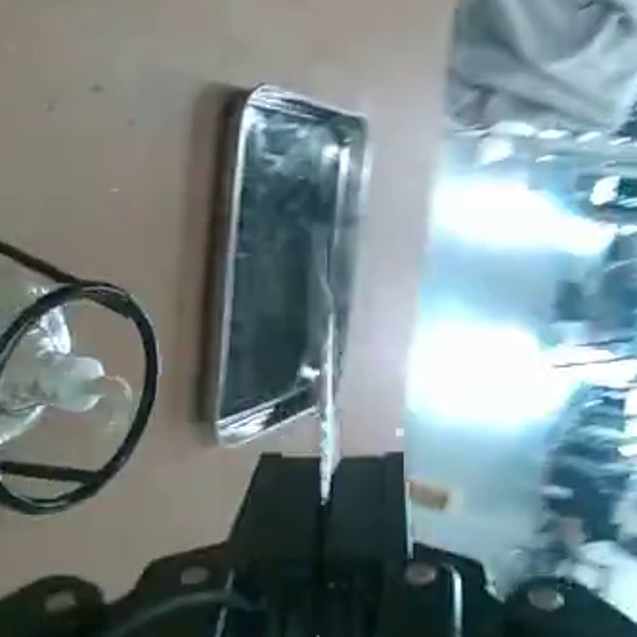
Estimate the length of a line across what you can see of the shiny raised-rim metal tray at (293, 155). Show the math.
Physical span ≈ 27.2 cm
Opposite edges: (270, 429), (300, 96)
Apparent span = sqrt((300 - 270)^2 + (429 - 96)^2) = 334 px
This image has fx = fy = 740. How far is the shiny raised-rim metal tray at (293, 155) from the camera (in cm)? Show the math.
Distance from the camera = focal length * physical span / apparent span = 740 * 27.2 / 334 = 60.3 cm
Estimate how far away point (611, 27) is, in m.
1.63
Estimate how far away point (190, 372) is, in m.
0.52
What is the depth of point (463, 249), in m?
3.86
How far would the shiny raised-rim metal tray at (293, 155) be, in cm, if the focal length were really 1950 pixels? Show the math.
Distance from the camera = focal length * physical span / apparent span = 1950 * 27.2 / 334 = 158.8 cm
